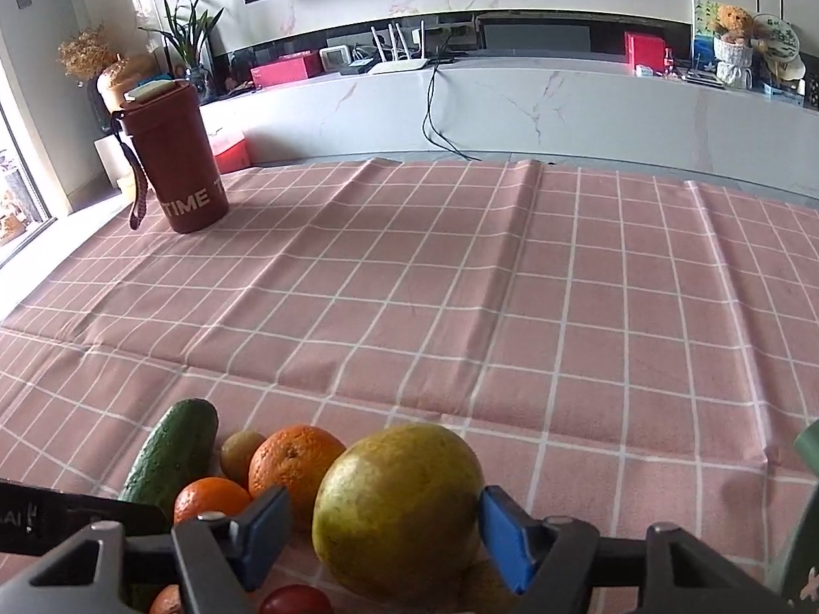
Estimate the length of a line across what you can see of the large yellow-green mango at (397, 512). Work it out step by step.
Real size ≈ 6.1 cm
Endpoints: (391, 599), (404, 423)
Size in the image = √((404 - 391)² + (599 - 423)²) = 176 px
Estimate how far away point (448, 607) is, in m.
0.16
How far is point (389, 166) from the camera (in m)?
0.49
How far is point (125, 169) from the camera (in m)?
2.03
